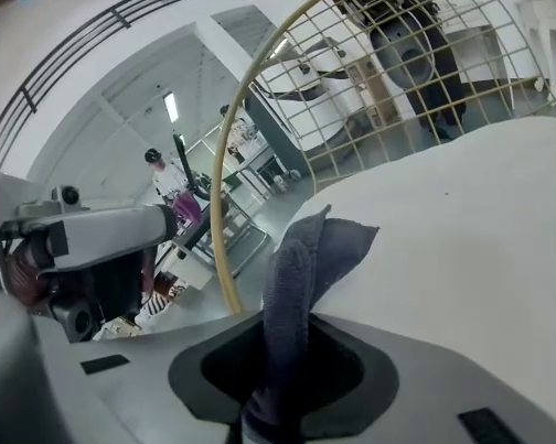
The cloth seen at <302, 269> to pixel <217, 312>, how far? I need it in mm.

Approximately 1220mm.

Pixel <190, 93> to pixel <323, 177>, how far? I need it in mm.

Approximately 3950mm.

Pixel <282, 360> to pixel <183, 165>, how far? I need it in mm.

Approximately 1183mm.

